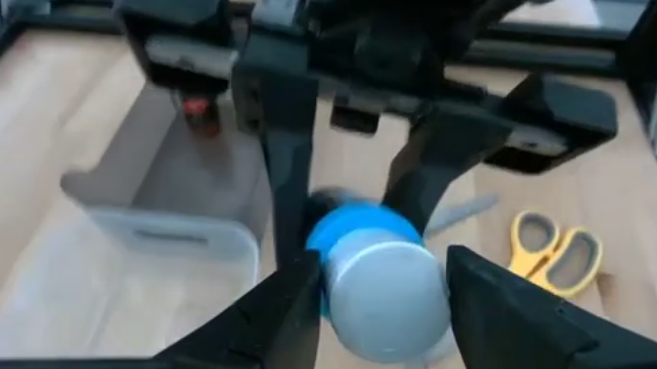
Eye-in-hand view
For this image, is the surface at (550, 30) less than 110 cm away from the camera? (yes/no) yes
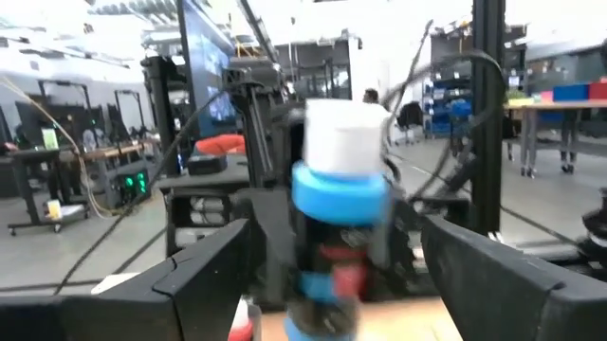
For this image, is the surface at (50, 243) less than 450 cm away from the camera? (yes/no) yes
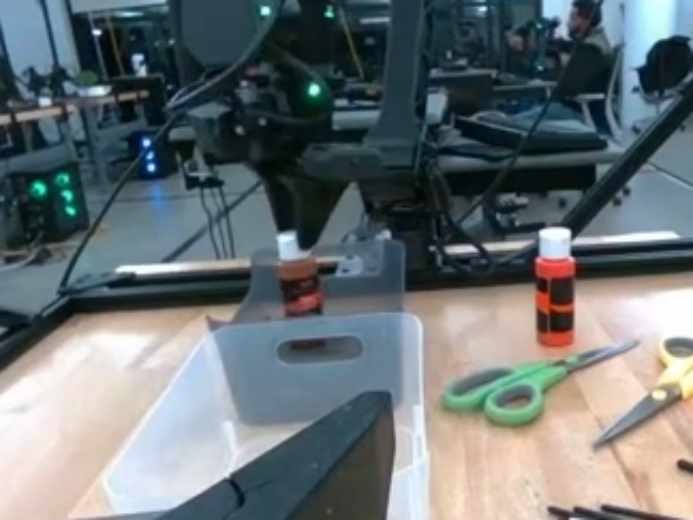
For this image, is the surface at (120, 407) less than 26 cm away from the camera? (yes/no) no
